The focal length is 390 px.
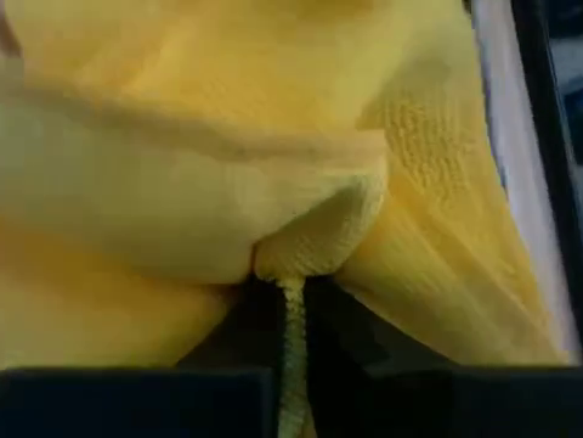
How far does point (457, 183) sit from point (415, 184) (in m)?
0.01

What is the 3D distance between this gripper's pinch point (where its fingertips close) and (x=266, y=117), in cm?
4.9

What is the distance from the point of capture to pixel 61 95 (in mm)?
92

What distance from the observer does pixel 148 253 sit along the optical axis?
96mm

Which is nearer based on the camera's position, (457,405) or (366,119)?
(457,405)

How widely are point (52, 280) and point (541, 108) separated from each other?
42.5cm

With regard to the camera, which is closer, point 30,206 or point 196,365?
point 196,365

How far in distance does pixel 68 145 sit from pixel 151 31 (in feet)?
0.15

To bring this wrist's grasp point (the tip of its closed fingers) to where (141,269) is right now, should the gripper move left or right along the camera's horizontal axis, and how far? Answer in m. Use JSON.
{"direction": "left", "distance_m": 0.039}

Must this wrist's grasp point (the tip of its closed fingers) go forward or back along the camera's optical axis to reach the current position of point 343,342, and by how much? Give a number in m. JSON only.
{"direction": "back", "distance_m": 0.043}

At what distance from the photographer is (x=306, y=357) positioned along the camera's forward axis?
0.294 ft

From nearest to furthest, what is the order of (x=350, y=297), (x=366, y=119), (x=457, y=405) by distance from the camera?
1. (x=457, y=405)
2. (x=350, y=297)
3. (x=366, y=119)

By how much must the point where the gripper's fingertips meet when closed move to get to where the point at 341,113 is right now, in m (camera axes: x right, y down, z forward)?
(0.015, -0.050, 0.010)

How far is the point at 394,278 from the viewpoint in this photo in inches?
4.06

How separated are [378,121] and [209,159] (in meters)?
0.05

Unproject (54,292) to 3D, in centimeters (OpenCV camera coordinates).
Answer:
(-5.8, 1.8, 9.1)

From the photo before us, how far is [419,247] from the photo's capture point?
10.9 centimetres

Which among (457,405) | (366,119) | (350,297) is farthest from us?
(366,119)

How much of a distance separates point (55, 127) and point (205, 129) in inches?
1.45

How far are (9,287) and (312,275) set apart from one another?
2.89 inches

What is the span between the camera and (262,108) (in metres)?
0.11

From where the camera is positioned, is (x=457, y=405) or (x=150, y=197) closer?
(x=457, y=405)

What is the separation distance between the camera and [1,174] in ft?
0.29

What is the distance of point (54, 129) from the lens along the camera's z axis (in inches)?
3.59

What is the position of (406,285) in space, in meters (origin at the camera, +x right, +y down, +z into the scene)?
(0.029, 0.017, 0.104)

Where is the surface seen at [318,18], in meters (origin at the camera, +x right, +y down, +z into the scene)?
(0.008, -0.063, 0.125)

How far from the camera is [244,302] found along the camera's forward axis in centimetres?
7.9
